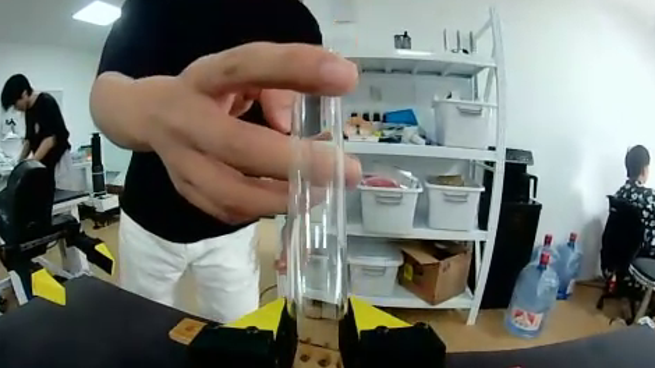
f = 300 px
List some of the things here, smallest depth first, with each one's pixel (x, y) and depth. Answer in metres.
- blue water jug: [535, 289], 1.194 m
- white storage bin: [459, 123], 1.293 m
- white storage bin: [383, 209], 1.337 m
- white storage bin: [455, 208], 1.342 m
- white metal shelf: [420, 230], 1.389 m
- cardboard box: [434, 272], 1.405 m
- white metal shelf: [365, 148], 1.413 m
- white metal shelf: [402, 62], 1.430 m
- blue water jug: [567, 264], 1.435 m
- white storage bin: [374, 265], 1.503 m
- white metal shelf: [400, 297], 1.521 m

